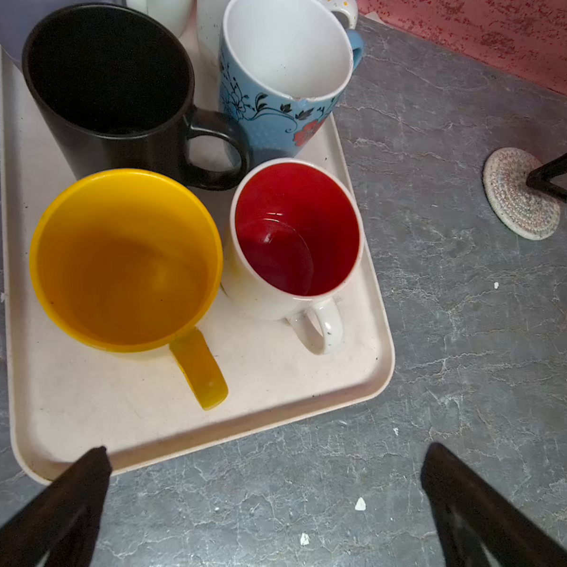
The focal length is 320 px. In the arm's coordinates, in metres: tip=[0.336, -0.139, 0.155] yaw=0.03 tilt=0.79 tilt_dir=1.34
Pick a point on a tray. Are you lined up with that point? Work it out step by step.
Tray: pixel (109, 427)
Where the gripper would land if it went straight down: (212, 418)
Error right in the picture ~ -0.067 m
Error up in the picture ~ -0.004 m
Picture right, in the arm's axes = (cos(yaw), sin(yaw)) = (cos(0.03), sin(0.03)) = (1.000, 0.030)
Picture up, in the arm's axes = (-sin(yaw), cos(yaw)) = (-0.030, 1.000)
Move = error right * picture right + error up * picture up = -0.067 * (1.000, 0.030) + (-0.004) * (-0.030, 1.000) = (-0.067, -0.006) m
New position = tip + move = (0.336, -0.139) + (-0.067, -0.006) = (0.269, -0.145) m
Distance to move = sqrt((-0.067)**2 + (-0.006)**2) = 0.067 m
Lined up (within 0.02 m)? 0.067 >= 0.02, so no
